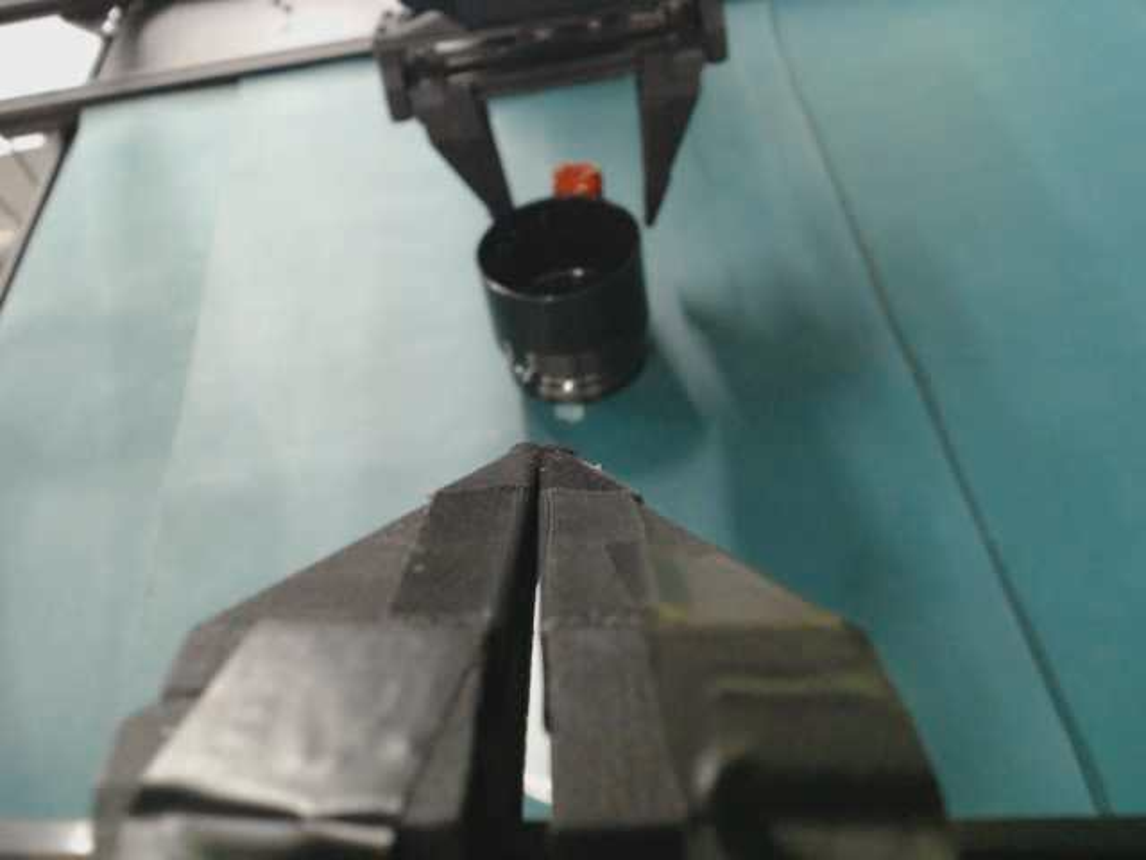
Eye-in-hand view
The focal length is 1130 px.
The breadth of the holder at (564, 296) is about 2.7 in.
